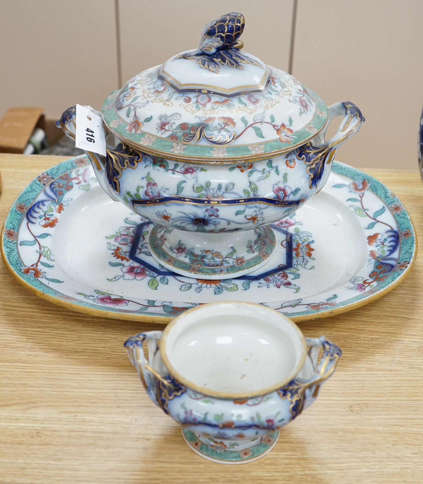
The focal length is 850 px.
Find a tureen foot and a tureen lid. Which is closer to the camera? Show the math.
Tureen foot: at (211, 251), depth: about 110.4 cm
Tureen lid: at (214, 103), depth: about 97.7 cm
Compare the depths: 97.7 < 110.4
Answer: tureen lid
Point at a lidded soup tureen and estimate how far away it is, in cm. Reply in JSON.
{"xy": [214, 153], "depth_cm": 95.5}
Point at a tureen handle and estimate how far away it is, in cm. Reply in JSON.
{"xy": [93, 157], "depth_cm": 104.7}
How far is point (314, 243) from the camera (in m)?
1.175
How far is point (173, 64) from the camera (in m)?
1.015
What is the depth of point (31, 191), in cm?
122.6
